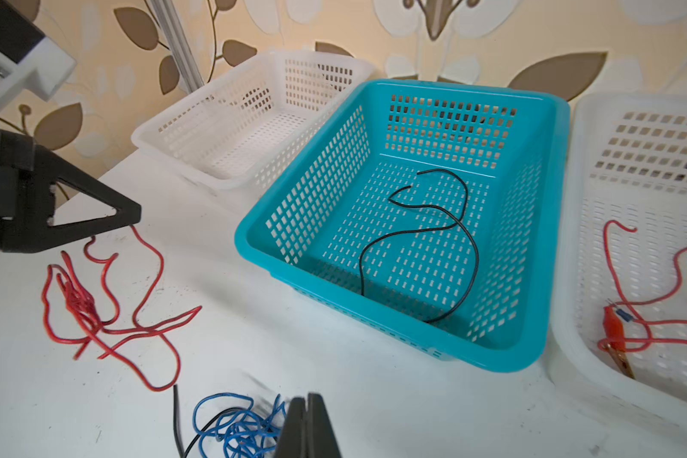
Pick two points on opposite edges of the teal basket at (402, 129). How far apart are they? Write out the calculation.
Actual size ~ 26.8 cm
Opposite edges: (256, 204), (557, 236)
Apparent size = sqrt((557 - 256)**2 + (236 - 204)**2) = 303 px
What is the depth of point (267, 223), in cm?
31.7
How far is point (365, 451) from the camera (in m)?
0.253
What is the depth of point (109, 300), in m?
0.404
